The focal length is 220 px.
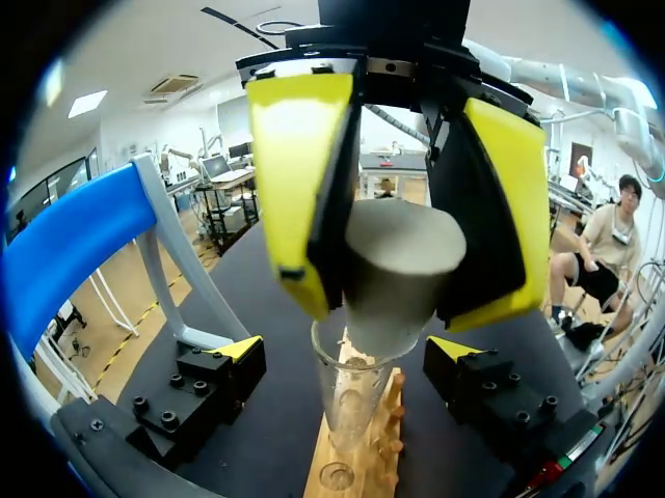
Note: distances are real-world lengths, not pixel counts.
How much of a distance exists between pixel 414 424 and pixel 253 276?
0.379 m

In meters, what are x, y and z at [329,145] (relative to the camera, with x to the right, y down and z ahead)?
(-0.004, -0.038, 0.067)

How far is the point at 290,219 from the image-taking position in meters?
0.067

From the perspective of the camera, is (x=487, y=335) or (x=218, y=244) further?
(x=218, y=244)

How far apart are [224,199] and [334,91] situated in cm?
299.9

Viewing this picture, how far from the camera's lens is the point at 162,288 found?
0.216 meters

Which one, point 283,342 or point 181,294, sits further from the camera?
point 181,294

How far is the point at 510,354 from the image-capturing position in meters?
0.227

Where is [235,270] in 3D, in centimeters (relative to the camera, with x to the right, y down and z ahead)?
(-23.3, 2.4, 43.9)

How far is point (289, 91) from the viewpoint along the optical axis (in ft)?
0.228

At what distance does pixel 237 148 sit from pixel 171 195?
3413 mm

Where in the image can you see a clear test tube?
(353, 400)

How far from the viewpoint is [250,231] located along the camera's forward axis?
0.604 m

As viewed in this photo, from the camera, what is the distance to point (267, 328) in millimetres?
306

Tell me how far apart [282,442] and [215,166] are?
2.300 meters

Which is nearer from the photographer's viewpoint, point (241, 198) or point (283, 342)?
point (283, 342)

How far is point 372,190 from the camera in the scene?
5.654 ft

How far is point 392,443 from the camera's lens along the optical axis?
14.8 centimetres

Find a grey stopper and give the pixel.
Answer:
(399,260)
